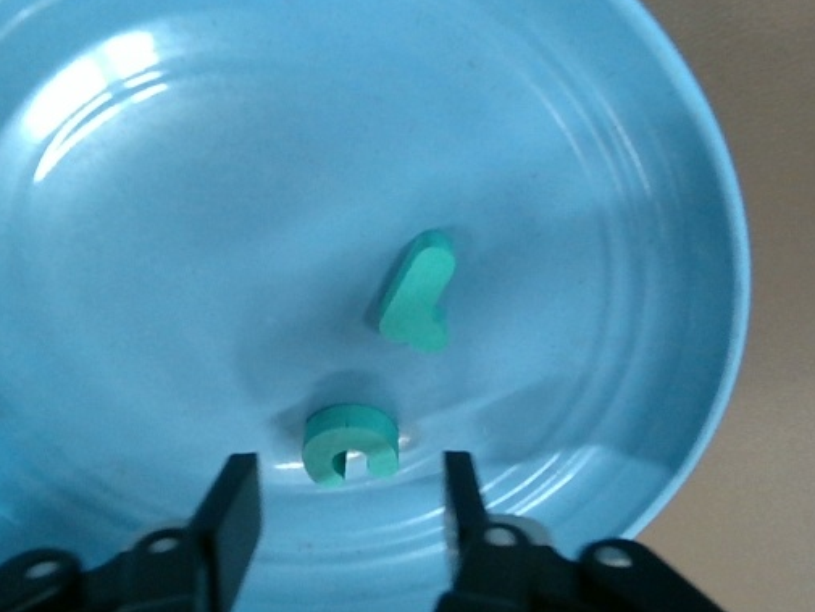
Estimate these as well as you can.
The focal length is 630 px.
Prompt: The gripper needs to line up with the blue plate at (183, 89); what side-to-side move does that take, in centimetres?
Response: left by 2.9 centimetres

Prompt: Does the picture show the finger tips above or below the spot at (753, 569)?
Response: above

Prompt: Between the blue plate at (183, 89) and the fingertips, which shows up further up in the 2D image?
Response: the blue plate at (183, 89)

